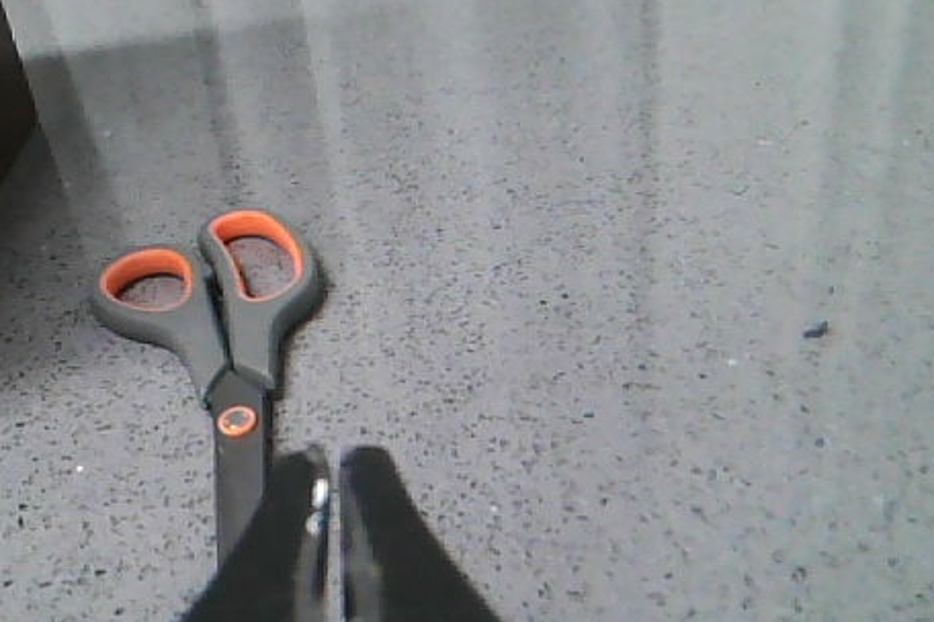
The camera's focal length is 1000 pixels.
Prompt: Must the jaws be moved left so they line up with the scissors at (226, 330)? (Y/N)
Response: Y

Prompt: How far forward along the tool axis does the scissors at (226, 330) sit relative to the gripper's fingertips, in cm?
Response: 19.3 centimeters

